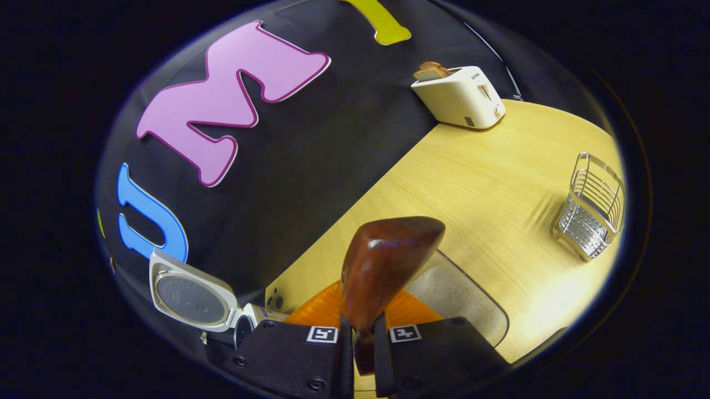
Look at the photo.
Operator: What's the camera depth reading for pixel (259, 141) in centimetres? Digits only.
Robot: 27.9
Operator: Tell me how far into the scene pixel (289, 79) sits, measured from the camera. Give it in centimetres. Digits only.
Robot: 22.5
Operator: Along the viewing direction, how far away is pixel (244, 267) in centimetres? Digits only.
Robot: 43.8
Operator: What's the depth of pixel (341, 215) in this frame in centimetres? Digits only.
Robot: 49.7
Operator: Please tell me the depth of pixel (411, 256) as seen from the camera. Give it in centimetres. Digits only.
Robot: 6.2
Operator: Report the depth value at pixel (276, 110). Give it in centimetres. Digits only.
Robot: 25.8
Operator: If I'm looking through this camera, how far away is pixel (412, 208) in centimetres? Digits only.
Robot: 35.7
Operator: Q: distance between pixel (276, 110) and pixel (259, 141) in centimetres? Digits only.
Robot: 7.5
